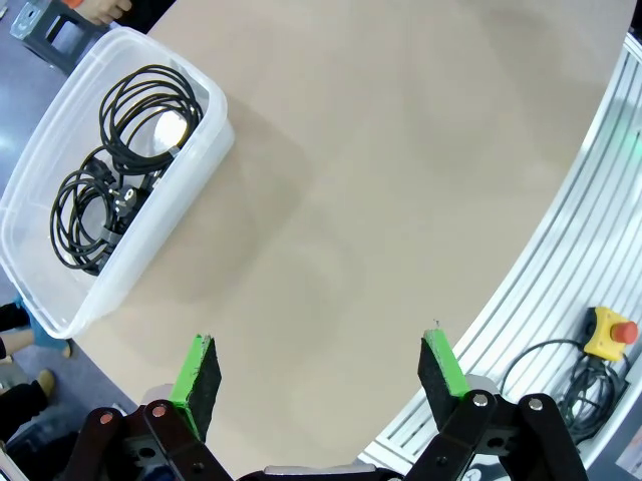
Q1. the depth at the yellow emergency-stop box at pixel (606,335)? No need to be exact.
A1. 0.46 m

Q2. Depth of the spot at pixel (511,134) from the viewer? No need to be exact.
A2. 0.39 m

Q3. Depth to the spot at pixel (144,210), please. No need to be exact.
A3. 0.32 m

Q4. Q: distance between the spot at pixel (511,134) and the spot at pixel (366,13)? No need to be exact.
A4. 0.24 m

